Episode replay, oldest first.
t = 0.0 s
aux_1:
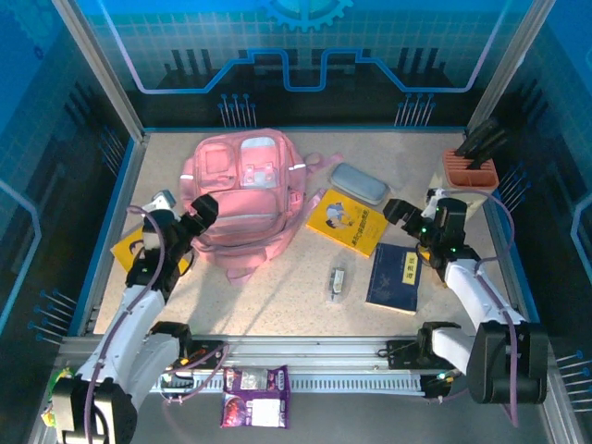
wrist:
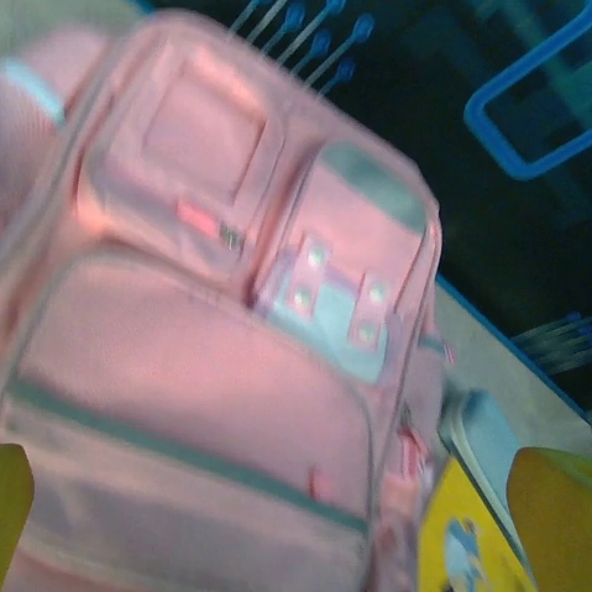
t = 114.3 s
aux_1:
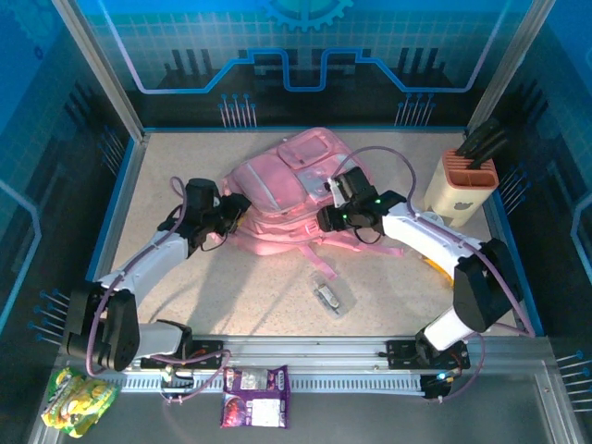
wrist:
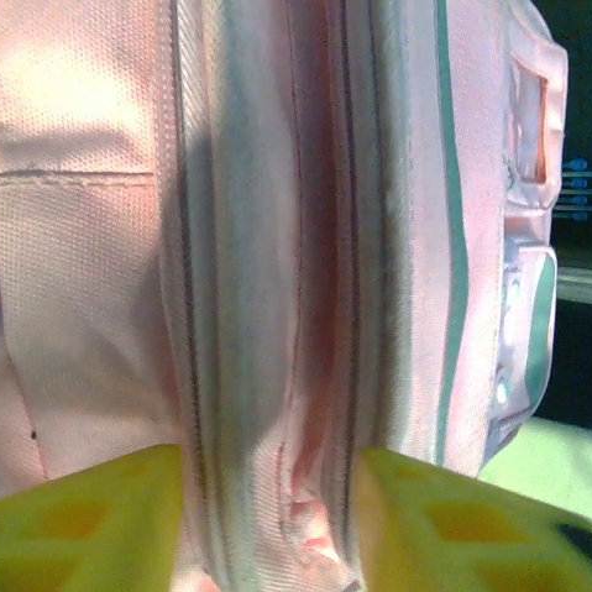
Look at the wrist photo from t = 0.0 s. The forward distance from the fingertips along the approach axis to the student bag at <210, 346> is 15.7 cm.
